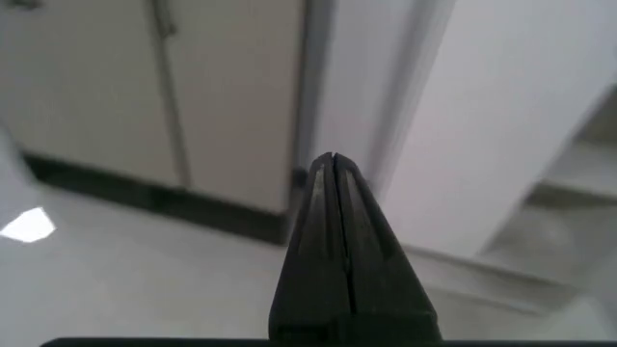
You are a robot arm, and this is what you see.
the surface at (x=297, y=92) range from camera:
21.8in
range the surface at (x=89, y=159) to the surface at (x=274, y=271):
21.7in
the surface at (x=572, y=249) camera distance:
28.0in
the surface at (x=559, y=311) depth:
29.9in
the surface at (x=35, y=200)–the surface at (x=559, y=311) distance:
55.9in
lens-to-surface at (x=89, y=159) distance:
31.3in
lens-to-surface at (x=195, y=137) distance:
26.5in
